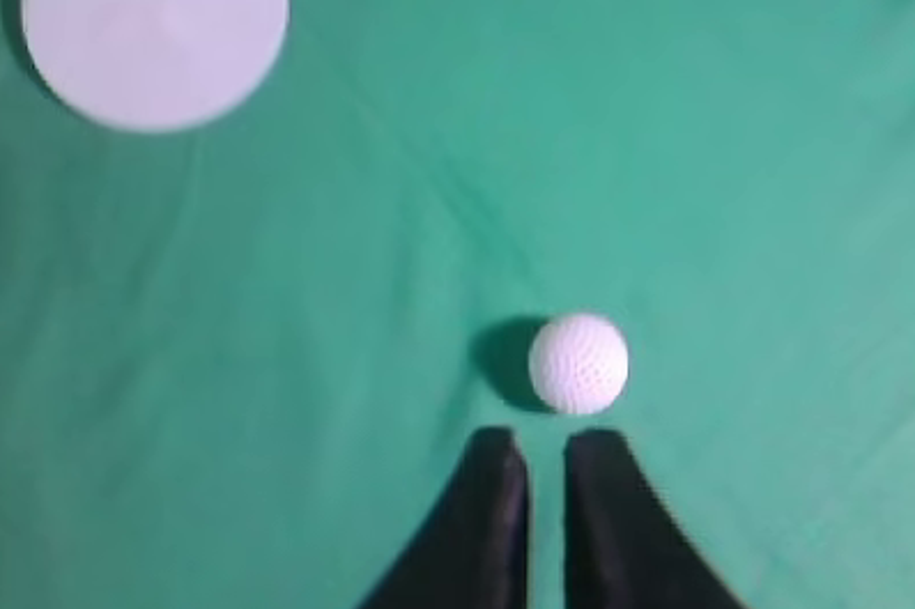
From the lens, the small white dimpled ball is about 439 mm away.
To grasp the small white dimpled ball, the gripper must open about 39 mm.
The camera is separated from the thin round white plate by 532 mm.
